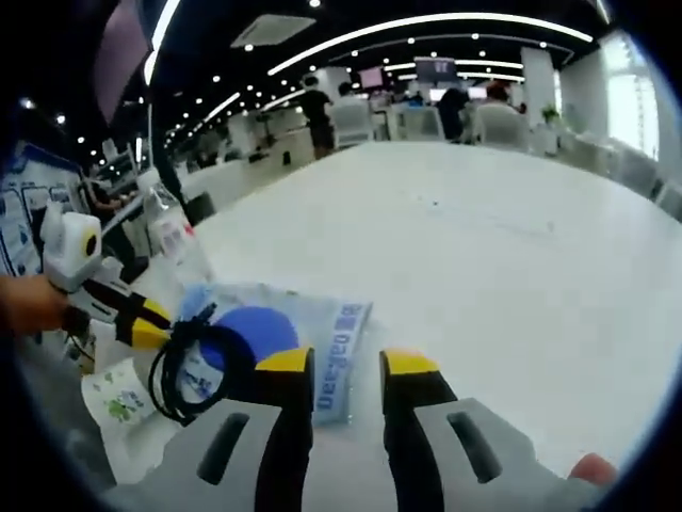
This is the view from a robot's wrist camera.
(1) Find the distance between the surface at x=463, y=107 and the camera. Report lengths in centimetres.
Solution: Roughly 161.6 centimetres.
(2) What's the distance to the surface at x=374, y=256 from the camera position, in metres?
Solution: Roughly 0.261 metres.
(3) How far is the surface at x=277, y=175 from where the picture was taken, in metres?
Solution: Roughly 3.828 metres.
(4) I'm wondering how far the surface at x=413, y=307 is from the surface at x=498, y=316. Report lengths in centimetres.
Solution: Roughly 7.8 centimetres.
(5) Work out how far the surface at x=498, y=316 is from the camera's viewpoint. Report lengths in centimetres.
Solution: Roughly 15.7 centimetres.
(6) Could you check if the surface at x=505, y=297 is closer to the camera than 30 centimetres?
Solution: Yes.
